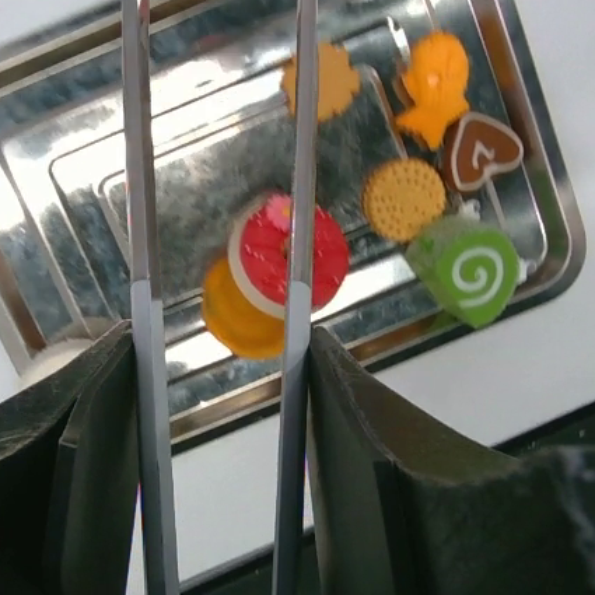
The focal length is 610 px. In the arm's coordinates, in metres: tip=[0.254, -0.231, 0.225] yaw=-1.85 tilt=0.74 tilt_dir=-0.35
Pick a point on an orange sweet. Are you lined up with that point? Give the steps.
Orange sweet: pixel (434, 80)
Where the gripper would land if it went straight down: (222, 238)
Error right in the image ≈ 0.120 m
Error up in the image ≈ 0.090 m
Image right, in the arm's axes = (cos(yaw), sin(yaw)) = (cos(-1.85), sin(-1.85)) = (-0.276, -0.961)
Image up, in the arm's axes = (-sin(yaw), cos(yaw)) = (0.961, -0.276)
Move = error right × image right + error up × image up = 0.120 × (-0.276, -0.961) + 0.090 × (0.961, -0.276) = (0.053, -0.140) m
Target = tip + move = (0.254, -0.231) + (0.053, -0.140) = (0.307, -0.371) m
Length of the move = √(0.053² + (-0.140)²) = 0.150 m
Lined up (within 0.02 m)? 0.150 ≥ 0.02, so no
